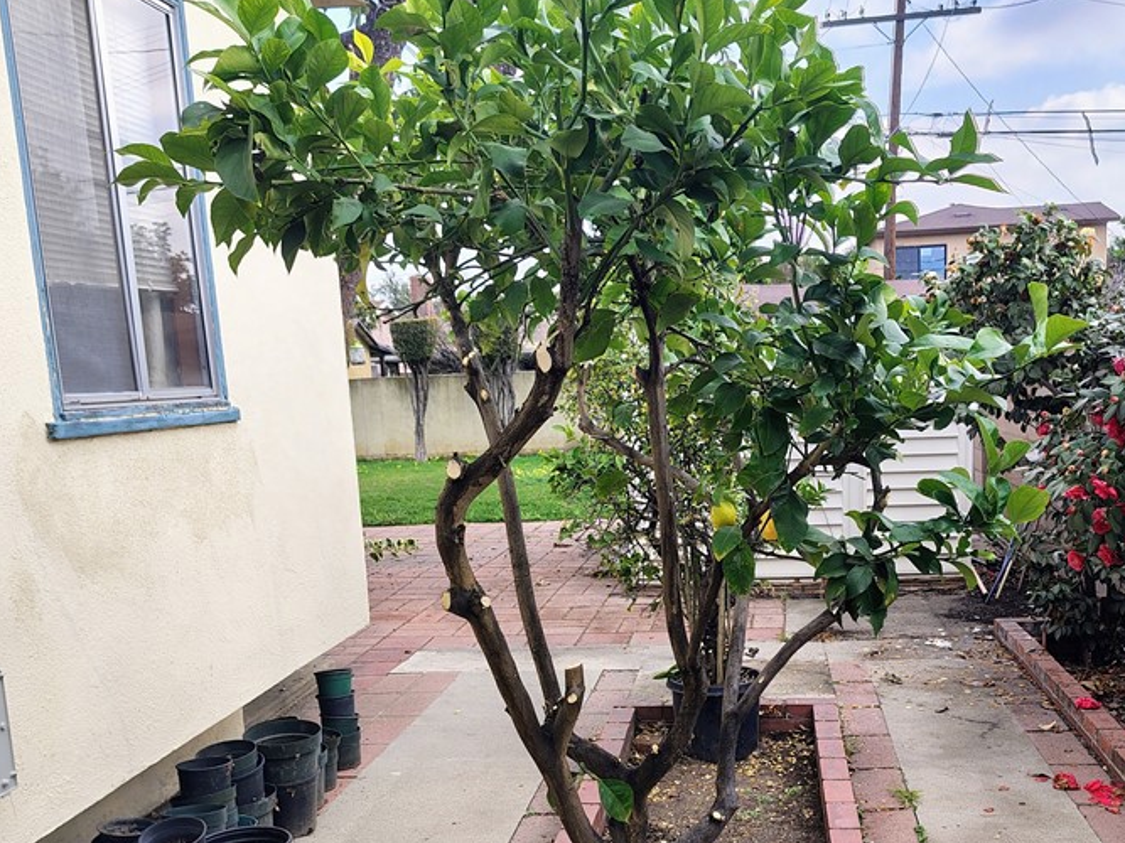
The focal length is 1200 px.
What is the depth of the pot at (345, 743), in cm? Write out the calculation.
Edges: (340, 717), (351, 770)
True size ~ 21.3 cm
Size in pixels = sqrt((351 - 340)**2 + (770 - 717)**2) = 54 px
Distance = focal length * true size / size in pixels = 1200 * 21.3 / 54 = 473.3 cm
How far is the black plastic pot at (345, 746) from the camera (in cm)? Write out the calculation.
Edges: (340, 717), (350, 770)
True size ~ 21.4 cm
Size in pixels = sqrt((350 - 340)**2 + (770 - 717)**2) = 54 px
Distance = focal length * true size / size in pixels = 1200 * 21.4 / 54 = 475.6 cm
